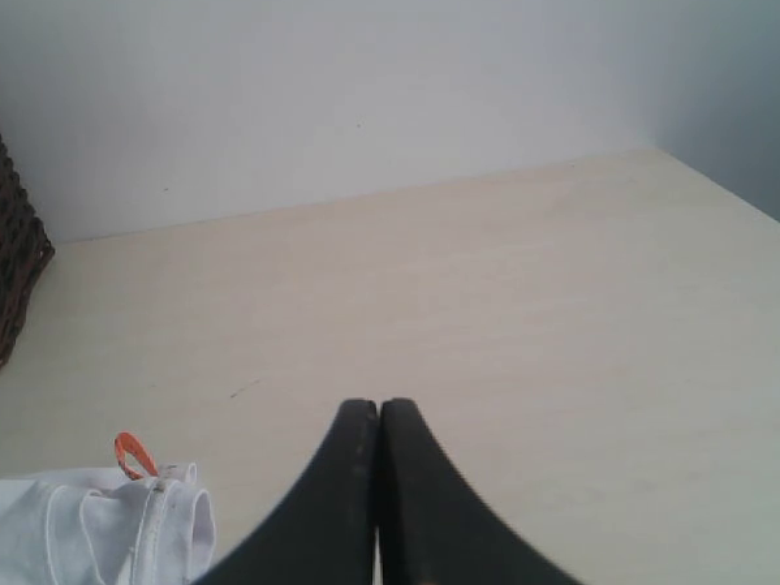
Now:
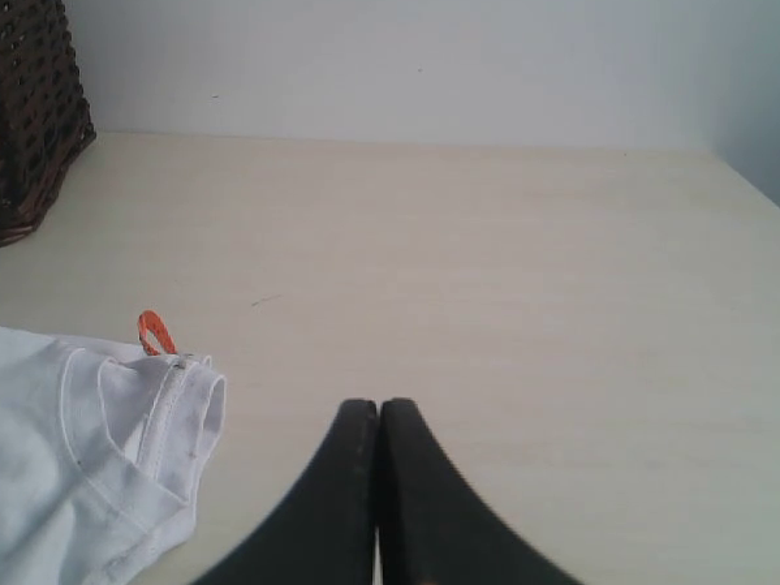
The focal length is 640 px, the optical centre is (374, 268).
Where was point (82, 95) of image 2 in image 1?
[34, 215]
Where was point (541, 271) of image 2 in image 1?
[510, 303]
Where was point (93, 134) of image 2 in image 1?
[51, 250]
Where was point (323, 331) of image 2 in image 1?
[304, 411]
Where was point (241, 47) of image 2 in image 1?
[181, 138]
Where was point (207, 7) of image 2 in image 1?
[140, 108]
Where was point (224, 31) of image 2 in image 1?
[161, 127]
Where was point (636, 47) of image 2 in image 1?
[560, 64]
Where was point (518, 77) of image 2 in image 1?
[455, 114]
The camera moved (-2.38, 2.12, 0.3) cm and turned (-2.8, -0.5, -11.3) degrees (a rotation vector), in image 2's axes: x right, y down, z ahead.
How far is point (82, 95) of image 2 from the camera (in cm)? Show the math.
In image 1: (34, 215)
Lens distortion: small
Corrected for the turn = (34, 215) rotated by (2.8, 0.5, 11.3) degrees = (59, 118)
Disparity in x = 59 - 82 = -23 px
Pixels from centre = 59 - 374 = -315 px
Depth = (focal length * move right - pixels from centre * move ahead) / disparity = (640 * (-2.38) - (-315) * 0.3) / (-23) = (-1523.2 - (-94.5)) / (-23) = -1428.7 / (-23) = 62.1 cm
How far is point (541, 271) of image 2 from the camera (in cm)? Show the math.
In image 1: (510, 303)
Lens distortion: small
Corrected for the turn = (510, 303) rotated by (2.8, 0.5, 11.3) degrees = (509, 298)
Disparity in x = 509 - 541 = -32 px
Pixels from centre = 509 - 374 = 135 px
Depth = (focal length * move right - pixels from centre * move ahead) / disparity = (640 * (-2.38) - 135 * 0.3) / (-32) = (-1523.2 - 40.5) / (-32) = -1563.7 / (-32) = 48.9 cm
